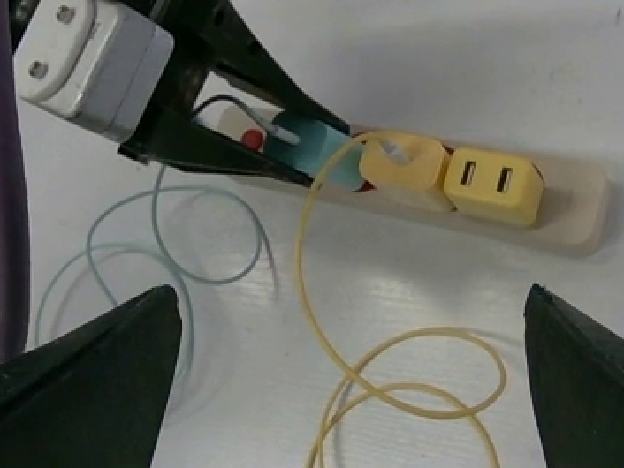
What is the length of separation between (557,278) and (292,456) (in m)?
0.188

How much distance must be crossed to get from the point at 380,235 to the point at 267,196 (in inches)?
3.47

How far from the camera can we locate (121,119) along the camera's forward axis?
0.240m

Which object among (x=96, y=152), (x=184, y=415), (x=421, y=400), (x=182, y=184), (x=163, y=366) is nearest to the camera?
(x=163, y=366)

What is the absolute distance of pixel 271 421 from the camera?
430 mm

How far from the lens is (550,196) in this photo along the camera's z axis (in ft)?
1.158

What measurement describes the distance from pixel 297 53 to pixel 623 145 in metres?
0.229

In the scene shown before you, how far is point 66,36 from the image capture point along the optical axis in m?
0.228

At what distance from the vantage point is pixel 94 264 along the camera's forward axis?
0.524m

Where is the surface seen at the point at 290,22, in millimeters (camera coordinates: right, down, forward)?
(-15, -152, 496)

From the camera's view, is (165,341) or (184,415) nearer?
(165,341)

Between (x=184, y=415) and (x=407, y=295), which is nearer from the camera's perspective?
(x=407, y=295)

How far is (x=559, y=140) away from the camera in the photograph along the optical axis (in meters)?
0.389

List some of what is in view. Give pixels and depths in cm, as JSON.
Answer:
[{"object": "power strip", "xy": [580, 207], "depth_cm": 34.6}]

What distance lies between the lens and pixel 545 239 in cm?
35.7

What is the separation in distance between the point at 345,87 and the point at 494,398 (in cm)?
22.2

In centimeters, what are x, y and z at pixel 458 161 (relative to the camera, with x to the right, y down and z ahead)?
(7.1, -3.5, 33.1)

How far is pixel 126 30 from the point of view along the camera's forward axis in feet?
0.745
